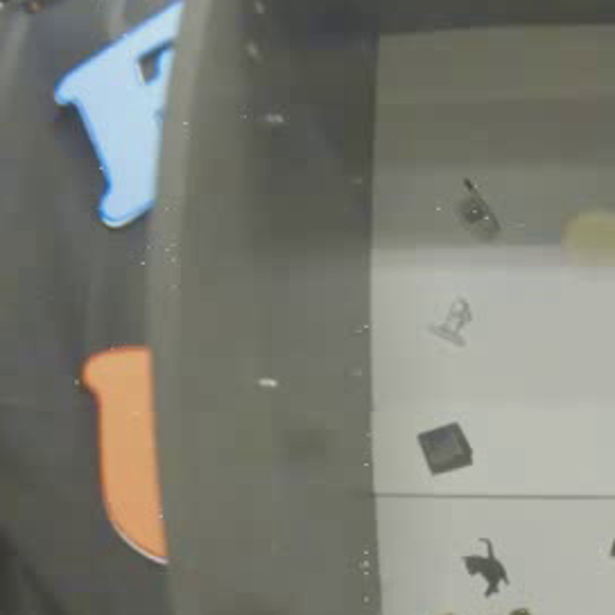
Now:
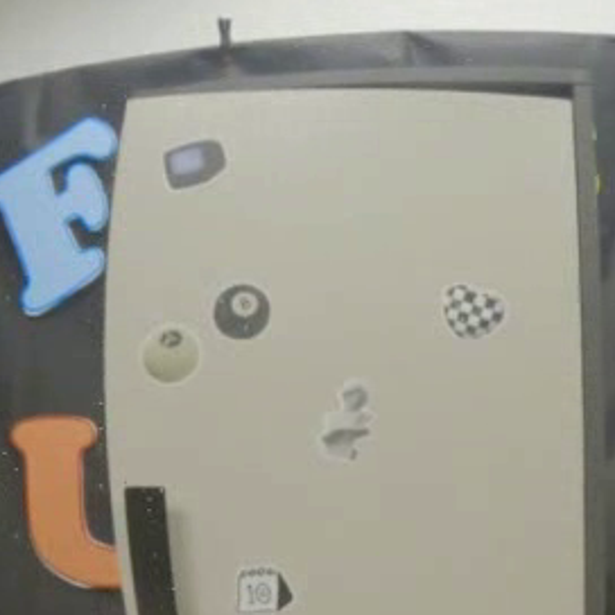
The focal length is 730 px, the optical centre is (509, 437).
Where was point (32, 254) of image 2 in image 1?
[114, 154]
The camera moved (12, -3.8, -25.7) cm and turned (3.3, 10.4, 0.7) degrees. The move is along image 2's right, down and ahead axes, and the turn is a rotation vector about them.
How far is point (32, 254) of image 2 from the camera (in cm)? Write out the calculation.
Same point in image 1: (114, 154)
Lens distortion: too large to triangulate
Estimated depth ≈ 95.4 cm
